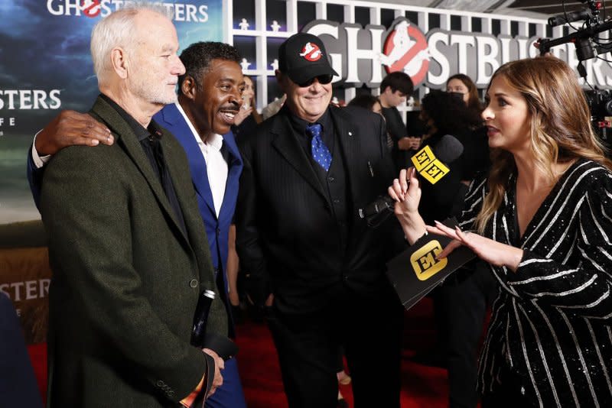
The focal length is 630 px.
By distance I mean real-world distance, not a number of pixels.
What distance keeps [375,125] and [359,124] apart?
78 mm

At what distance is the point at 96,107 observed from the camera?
1.66 metres

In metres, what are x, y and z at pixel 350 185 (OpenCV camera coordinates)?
(0.17, -0.07, 2.39)

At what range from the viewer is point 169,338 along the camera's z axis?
151cm

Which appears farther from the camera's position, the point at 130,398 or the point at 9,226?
the point at 9,226

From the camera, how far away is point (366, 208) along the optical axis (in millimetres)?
1993

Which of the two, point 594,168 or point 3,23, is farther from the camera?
point 3,23

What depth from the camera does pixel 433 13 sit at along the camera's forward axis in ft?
23.3

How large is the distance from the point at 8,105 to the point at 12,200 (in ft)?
2.17

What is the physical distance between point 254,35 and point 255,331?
108 inches

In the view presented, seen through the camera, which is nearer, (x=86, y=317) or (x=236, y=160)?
(x=86, y=317)

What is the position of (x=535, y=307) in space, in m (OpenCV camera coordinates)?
(0.63, 0.28, 1.71)

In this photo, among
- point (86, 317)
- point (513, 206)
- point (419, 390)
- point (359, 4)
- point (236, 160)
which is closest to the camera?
point (86, 317)

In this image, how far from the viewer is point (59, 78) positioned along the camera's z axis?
4.51 metres

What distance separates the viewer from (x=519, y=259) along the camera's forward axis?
1625 mm

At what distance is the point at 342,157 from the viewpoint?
7.93ft

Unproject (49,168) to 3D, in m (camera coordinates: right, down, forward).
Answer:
(-0.61, -0.08, 1.48)

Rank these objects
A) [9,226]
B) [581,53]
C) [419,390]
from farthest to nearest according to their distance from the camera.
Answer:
[9,226]
[419,390]
[581,53]

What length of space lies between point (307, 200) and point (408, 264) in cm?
62

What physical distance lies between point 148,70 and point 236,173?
30.1 inches

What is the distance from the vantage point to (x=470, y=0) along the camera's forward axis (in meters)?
7.21

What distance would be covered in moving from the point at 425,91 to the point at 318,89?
4790 millimetres

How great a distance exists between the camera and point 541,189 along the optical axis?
1.79 m
